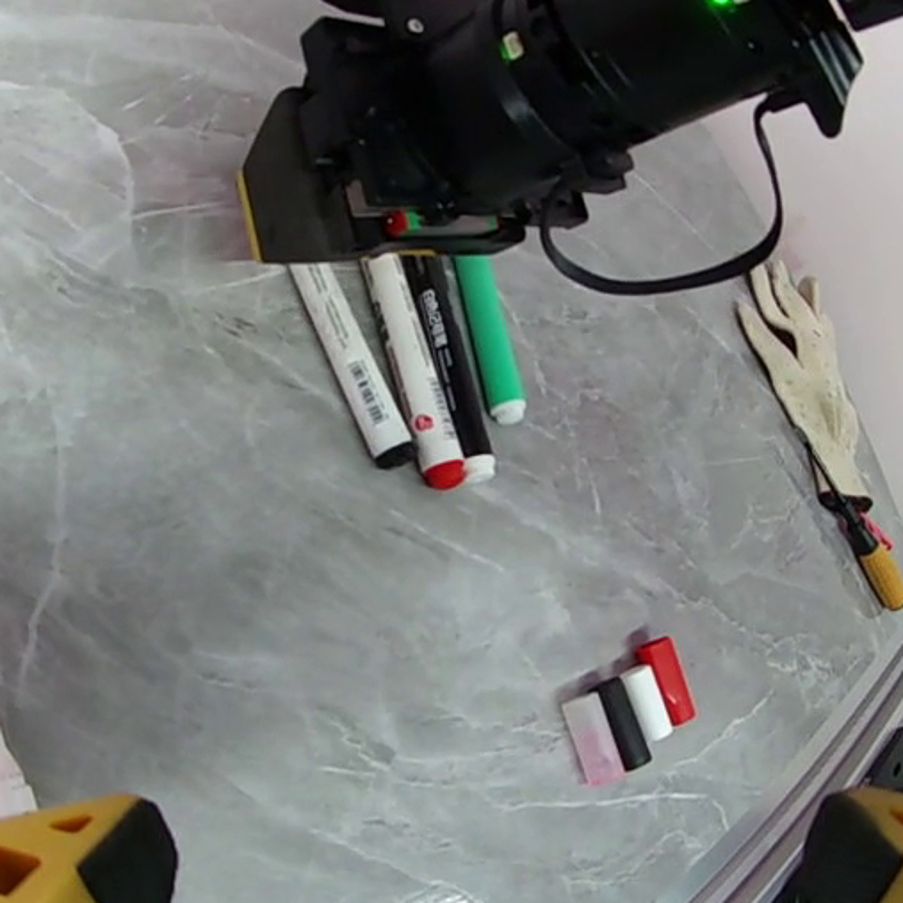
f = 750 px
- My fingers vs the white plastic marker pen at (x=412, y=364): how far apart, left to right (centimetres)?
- 3.3 cm to the left, more or less.
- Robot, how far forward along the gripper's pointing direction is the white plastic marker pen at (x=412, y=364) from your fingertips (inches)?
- Estimated 8.4 in.
